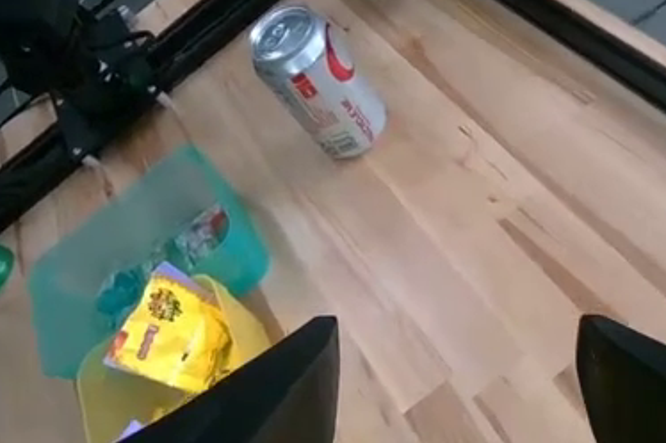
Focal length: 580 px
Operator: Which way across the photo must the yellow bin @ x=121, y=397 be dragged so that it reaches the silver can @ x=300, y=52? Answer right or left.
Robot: right
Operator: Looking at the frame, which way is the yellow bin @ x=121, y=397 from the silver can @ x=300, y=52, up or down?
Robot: down
